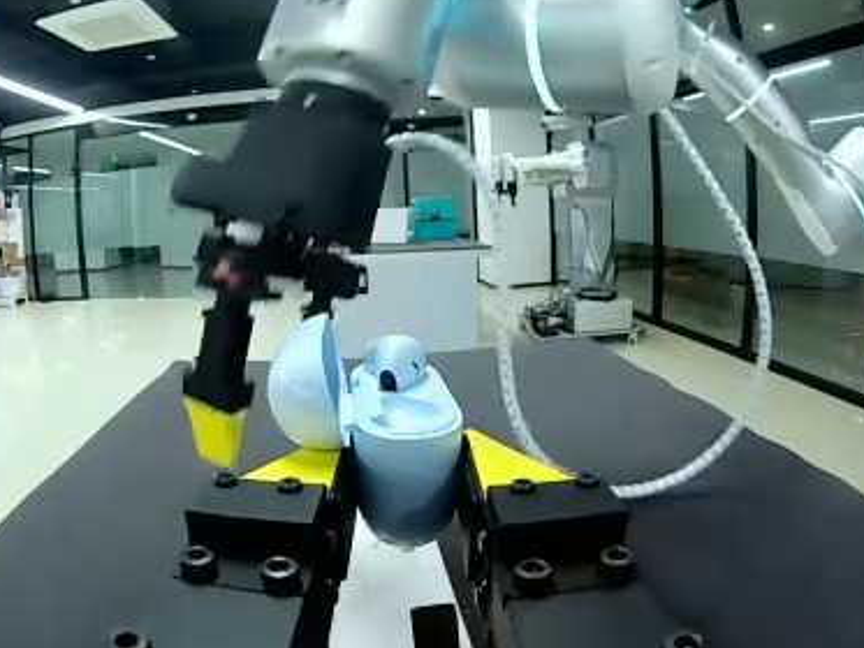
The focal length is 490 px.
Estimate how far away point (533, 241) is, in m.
4.93
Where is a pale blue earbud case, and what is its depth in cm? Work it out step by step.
Position in the image: (408, 464)
Edge pixels: (352, 452), (463, 426)
Span in the image = √((463 − 352)² + (452 − 426)²) = 114 px
Real span ≈ 2.5 cm
Distance = focal length × real span ÷ span in the image = 490 × 2.5 ÷ 114 = 10.7 cm
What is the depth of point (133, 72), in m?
4.38
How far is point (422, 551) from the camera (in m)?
0.27
